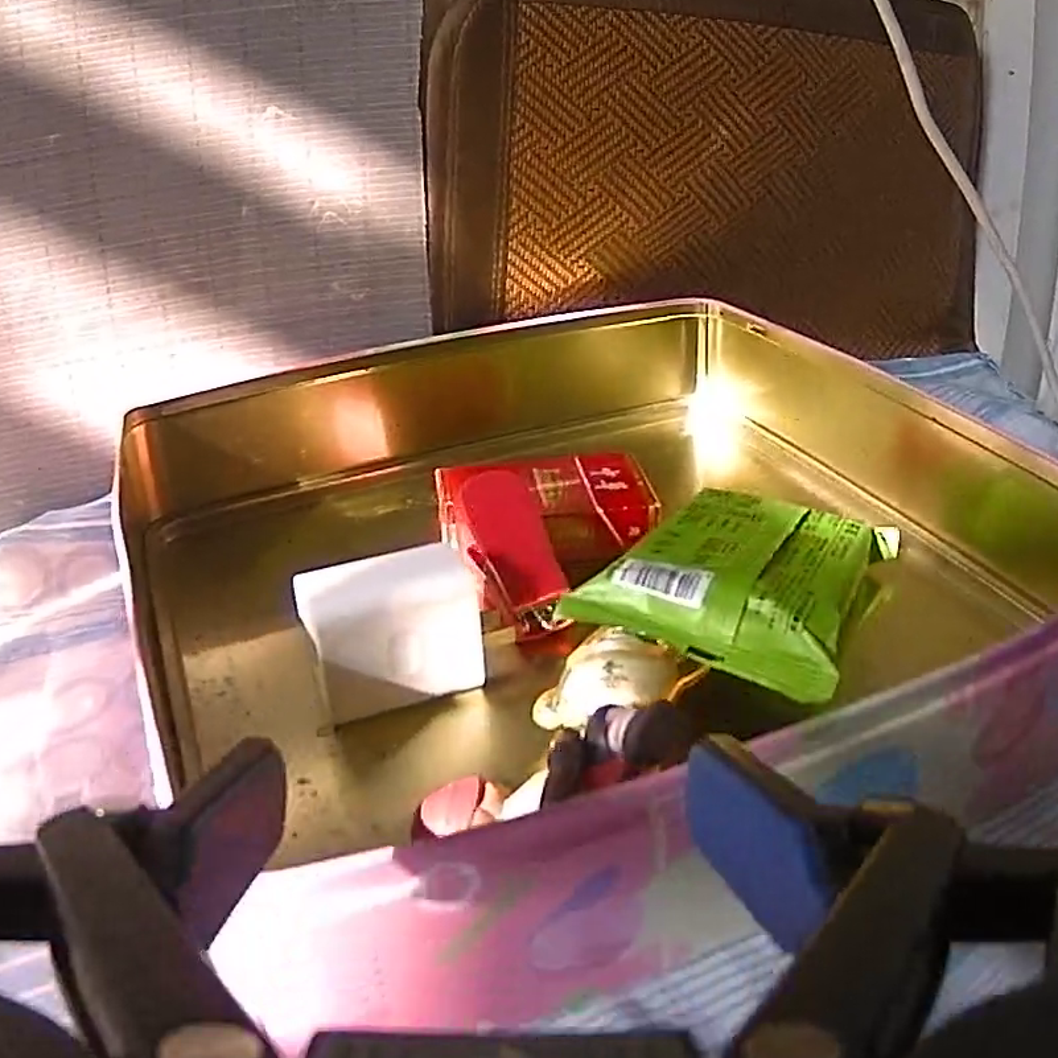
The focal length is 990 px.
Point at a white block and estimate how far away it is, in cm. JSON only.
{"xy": [404, 632], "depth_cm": 31.1}
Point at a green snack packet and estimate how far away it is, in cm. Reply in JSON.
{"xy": [723, 592], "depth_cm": 31.3}
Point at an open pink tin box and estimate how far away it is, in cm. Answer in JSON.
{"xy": [873, 745], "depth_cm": 21.5}
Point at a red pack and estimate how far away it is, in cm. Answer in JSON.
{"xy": [569, 498], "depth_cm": 41.2}
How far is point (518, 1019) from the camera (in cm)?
21.3
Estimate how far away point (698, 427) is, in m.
0.523
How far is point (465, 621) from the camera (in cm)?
31.7
